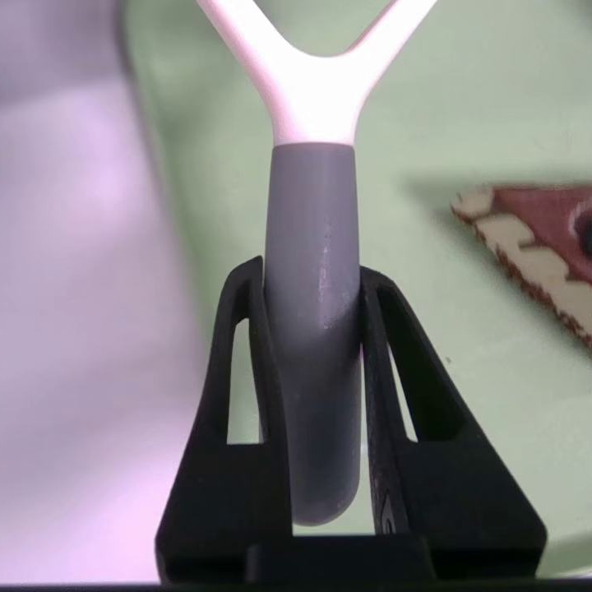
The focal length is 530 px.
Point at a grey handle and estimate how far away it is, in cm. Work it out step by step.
Location: (313, 204)
Edges: (311, 143), (314, 524)
Span in pixels = √((314 − 311)² + (524 − 143)²) = 381 px
Real span ≈ 9.1 cm
Depth = focal length × real span / span in pixels = 530 × 9.1 / 381 = 12.7 cm
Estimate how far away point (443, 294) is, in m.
0.205
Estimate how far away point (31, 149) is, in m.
0.207
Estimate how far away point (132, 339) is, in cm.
20.7
